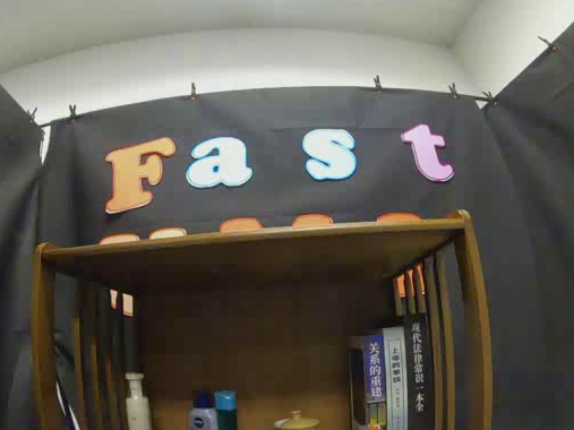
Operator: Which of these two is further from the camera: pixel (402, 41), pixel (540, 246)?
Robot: pixel (402, 41)
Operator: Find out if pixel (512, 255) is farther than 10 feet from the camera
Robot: No
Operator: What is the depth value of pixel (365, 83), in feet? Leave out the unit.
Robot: 6.1
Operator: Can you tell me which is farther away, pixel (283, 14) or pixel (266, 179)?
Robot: pixel (283, 14)
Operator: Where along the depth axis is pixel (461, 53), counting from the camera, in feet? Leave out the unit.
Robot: 7.4
